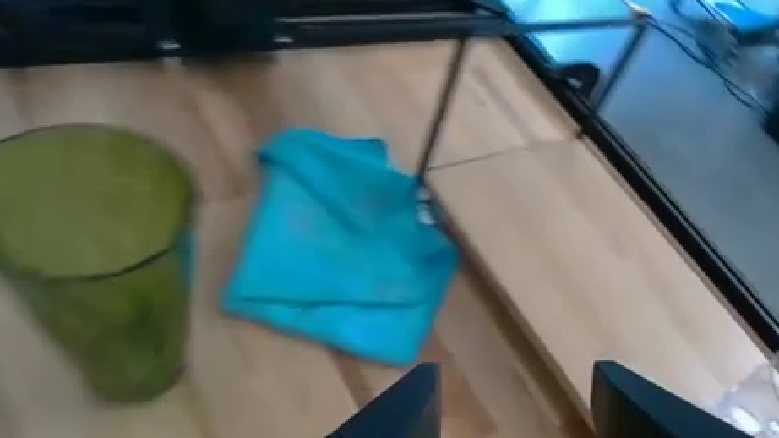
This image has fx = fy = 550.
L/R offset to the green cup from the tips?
21.9 cm left
